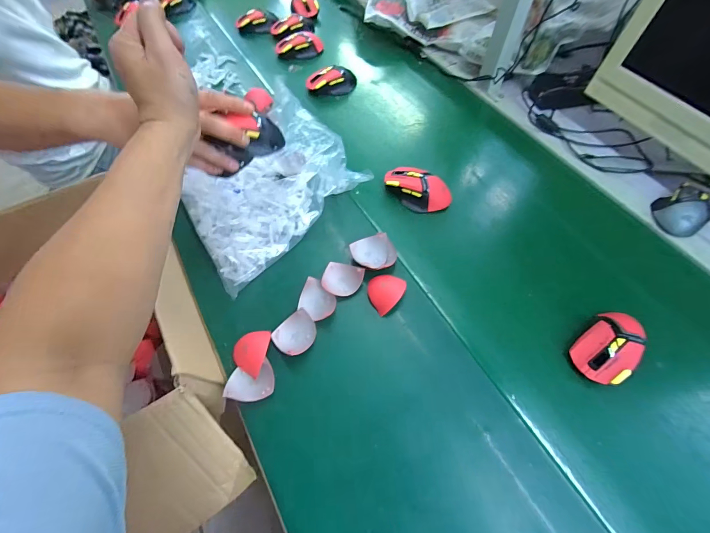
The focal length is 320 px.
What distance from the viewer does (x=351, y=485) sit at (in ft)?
1.226

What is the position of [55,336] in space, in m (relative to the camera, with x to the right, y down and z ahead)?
(-0.204, 0.048, 0.219)

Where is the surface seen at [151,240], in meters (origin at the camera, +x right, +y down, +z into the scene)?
(-0.187, -0.024, 0.295)

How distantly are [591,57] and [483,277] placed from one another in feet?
1.999

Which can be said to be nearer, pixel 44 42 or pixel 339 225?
pixel 339 225

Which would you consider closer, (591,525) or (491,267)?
(591,525)

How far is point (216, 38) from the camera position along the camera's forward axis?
84.3 centimetres

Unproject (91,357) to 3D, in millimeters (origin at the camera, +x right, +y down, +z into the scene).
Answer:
(-191, 65, 232)

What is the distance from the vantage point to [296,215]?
54.1cm

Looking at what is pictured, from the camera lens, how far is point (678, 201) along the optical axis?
55.1cm

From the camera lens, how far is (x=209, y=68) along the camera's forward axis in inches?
30.10

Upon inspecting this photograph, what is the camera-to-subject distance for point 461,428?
1.290ft

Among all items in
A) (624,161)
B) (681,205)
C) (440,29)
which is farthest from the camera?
(440,29)

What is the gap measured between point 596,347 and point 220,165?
560mm

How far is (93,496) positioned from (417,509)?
1.051 ft

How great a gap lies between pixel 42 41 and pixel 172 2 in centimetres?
39.7

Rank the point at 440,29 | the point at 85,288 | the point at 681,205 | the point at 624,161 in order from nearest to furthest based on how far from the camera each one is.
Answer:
the point at 85,288 → the point at 681,205 → the point at 624,161 → the point at 440,29

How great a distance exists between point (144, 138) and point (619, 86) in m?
0.756

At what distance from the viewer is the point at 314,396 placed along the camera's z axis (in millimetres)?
415

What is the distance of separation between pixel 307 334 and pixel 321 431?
0.400ft

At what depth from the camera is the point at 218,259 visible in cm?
49.0

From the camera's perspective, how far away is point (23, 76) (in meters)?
0.607
